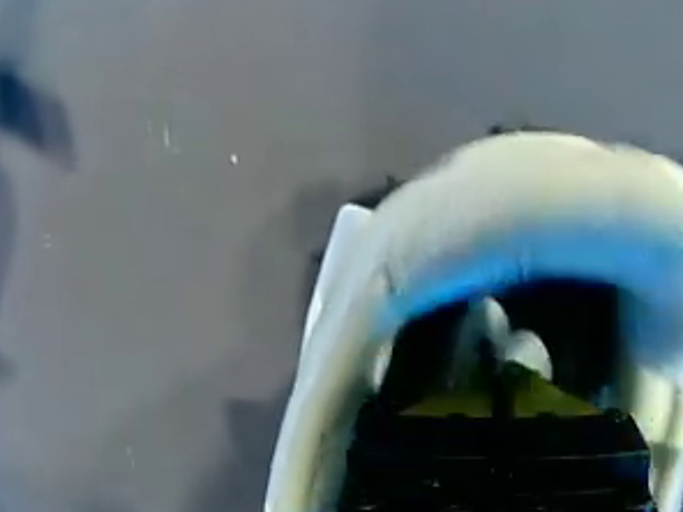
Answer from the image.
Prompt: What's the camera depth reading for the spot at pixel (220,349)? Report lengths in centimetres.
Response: 16.1 centimetres

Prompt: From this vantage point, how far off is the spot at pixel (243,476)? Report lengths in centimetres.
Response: 15.8 centimetres

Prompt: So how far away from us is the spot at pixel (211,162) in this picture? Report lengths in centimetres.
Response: 16.4 centimetres

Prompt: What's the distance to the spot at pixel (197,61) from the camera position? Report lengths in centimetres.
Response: 16.6 centimetres

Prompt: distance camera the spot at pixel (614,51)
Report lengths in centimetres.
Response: 15.6 centimetres

